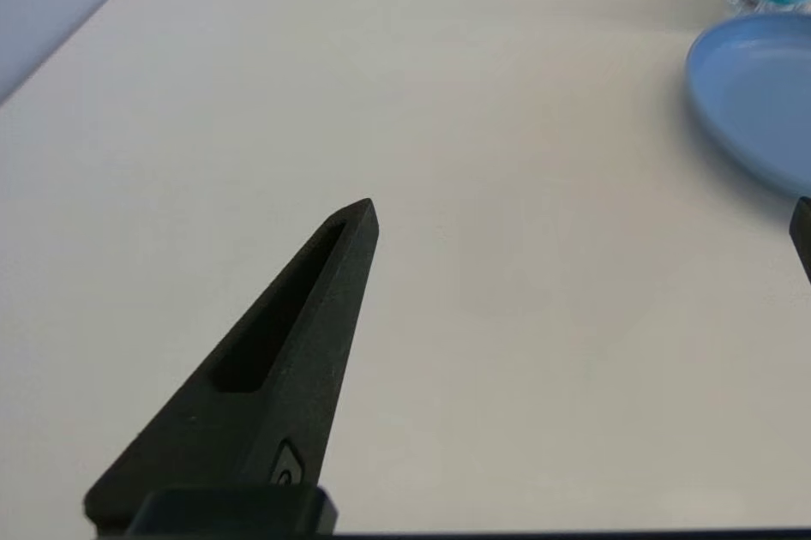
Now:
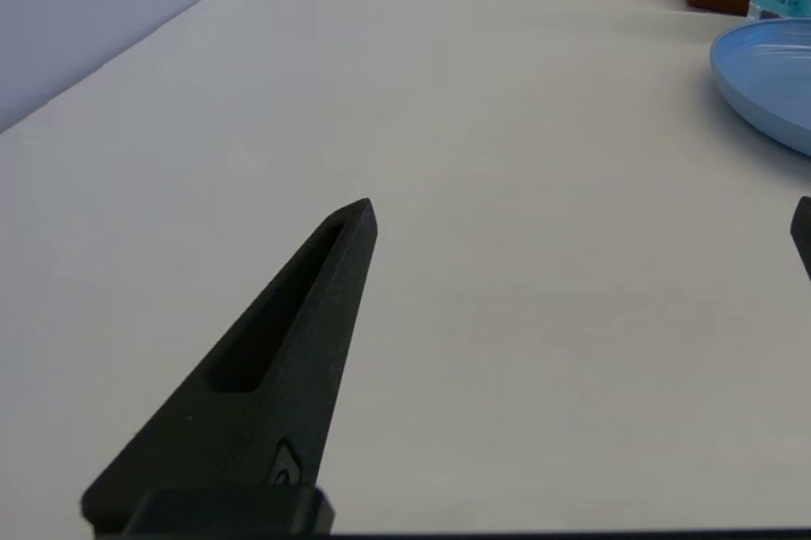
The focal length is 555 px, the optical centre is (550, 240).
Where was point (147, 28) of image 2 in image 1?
[75, 17]
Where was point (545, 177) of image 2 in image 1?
[512, 217]
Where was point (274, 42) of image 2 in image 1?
[221, 35]
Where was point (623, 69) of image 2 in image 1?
[595, 69]
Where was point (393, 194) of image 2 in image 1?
hidden
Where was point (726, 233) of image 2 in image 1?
[690, 285]
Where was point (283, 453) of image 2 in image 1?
on the gripper
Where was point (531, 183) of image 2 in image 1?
[498, 227]
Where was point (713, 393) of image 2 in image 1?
[668, 476]
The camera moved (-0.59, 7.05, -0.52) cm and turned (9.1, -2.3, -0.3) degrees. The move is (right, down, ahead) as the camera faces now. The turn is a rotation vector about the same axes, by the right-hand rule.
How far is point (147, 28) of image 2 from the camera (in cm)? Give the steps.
Same point in image 1: (75, 17)
Lens distortion: small
Without the rotation = (75, 17) rotated by (-9.1, 2.3, 0.3) degrees = (134, 117)
Disparity in y = 117 - 28 = 89 px
Pixels from centre = 117 - 240 = -123 px
Depth = (focal length * move down - pixels from centre * move ahead) / disparity = (555 * 7.05 - (-123) * (-0.52)) / 89 = (3912.75 - 63.96) / 89 = 3848.79 / 89 = 43.2 cm
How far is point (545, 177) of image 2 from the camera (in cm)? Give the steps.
Same point in image 1: (512, 217)
Lens distortion: small
Without the rotation = (512, 217) rotated by (-9.1, 2.3, 0.3) degrees = (534, 305)
Disparity in y = 305 - 177 = 128 px
Pixels from centre = 305 - 240 = 65 px
Depth = (focal length * move down - pixels from centre * move ahead) / disparity = (555 * 7.05 - 65 * (-0.52)) / 128 = (3912.75 - (-33.8)) / 128 = 3946.55 / 128 = 30.8 cm
